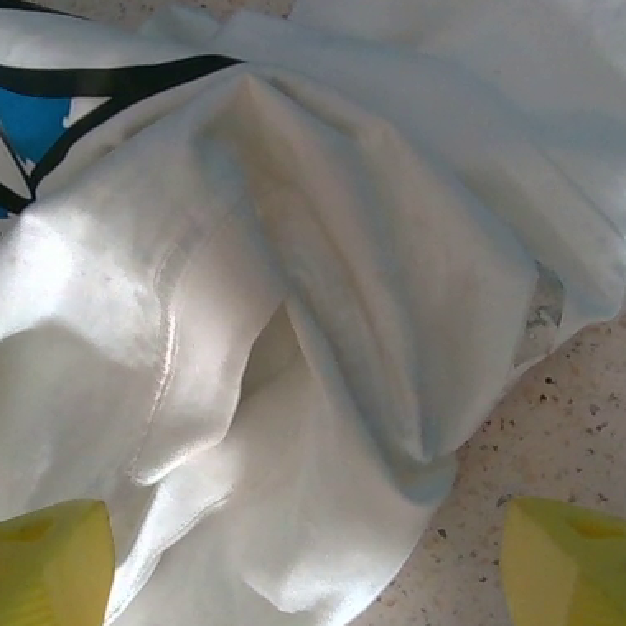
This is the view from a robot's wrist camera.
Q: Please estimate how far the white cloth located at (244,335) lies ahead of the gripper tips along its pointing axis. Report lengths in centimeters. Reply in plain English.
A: The approach depth from the fingertips to the white cloth located at (244,335) is about 7.9 centimeters.
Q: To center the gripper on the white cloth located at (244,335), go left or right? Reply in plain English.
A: In the photo, the white cloth located at (244,335) is found to the left of the gripper.
